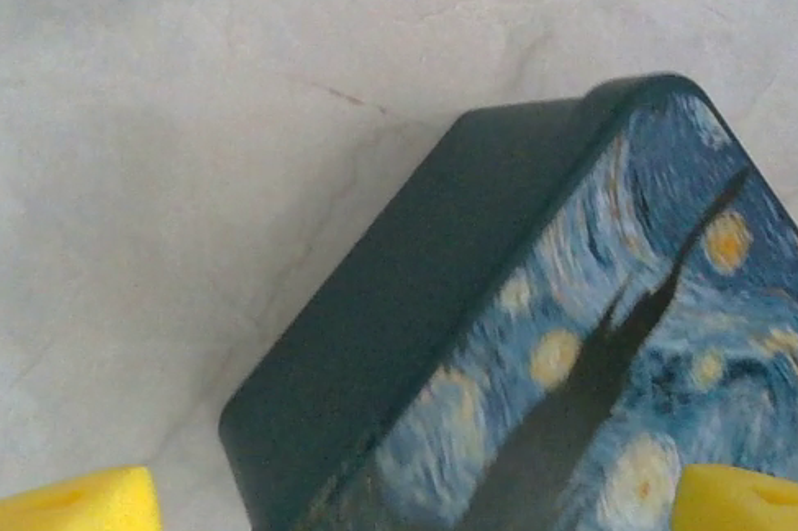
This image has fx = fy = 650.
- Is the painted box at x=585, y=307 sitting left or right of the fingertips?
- That's right.
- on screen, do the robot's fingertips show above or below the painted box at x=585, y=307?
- In the camera image, the robot's fingertips are below the painted box at x=585, y=307.
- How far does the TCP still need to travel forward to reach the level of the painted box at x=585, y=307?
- I'd say 3.9 centimeters.
